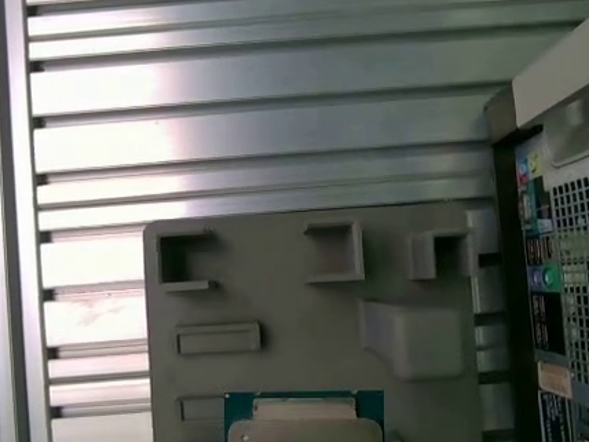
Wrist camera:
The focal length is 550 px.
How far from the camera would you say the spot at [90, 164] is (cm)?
Approx. 37.4 cm
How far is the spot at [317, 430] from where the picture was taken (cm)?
Approx. 14.7 cm
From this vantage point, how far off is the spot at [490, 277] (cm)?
Approx. 37.5 cm
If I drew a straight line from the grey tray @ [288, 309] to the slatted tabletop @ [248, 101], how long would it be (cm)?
Approx. 14.5 cm
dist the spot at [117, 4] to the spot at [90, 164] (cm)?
Approx. 11.4 cm
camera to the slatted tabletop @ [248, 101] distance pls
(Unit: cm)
Approx. 38.3 cm
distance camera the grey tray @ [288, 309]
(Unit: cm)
Approx. 36.2 cm
